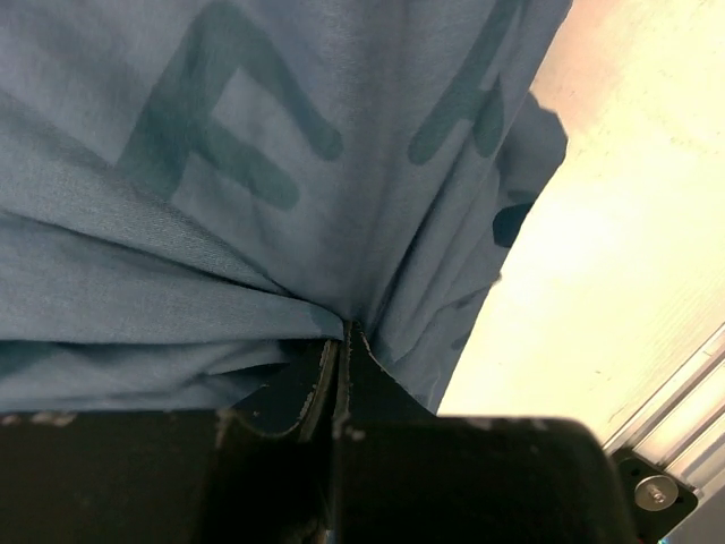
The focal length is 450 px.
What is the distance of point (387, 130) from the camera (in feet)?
0.57

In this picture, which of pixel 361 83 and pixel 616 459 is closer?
pixel 361 83

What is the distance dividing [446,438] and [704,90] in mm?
309

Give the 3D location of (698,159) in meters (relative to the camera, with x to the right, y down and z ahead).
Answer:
(0.199, -0.069, 0.259)

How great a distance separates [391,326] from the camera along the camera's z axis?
0.18 meters

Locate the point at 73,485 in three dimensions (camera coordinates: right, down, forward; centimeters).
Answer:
(-2.0, 1.4, 3.0)

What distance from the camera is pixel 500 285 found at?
286 millimetres

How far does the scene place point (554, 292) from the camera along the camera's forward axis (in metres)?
0.29

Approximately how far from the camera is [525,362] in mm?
301

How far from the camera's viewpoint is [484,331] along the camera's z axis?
11.66 inches

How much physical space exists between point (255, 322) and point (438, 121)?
0.10 meters

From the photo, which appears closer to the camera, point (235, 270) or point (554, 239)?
point (235, 270)

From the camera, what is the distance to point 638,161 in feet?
0.86

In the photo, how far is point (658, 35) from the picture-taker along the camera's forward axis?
242 millimetres

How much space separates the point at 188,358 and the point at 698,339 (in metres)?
0.31

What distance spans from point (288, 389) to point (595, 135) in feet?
0.82

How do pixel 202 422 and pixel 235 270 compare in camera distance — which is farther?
pixel 235 270

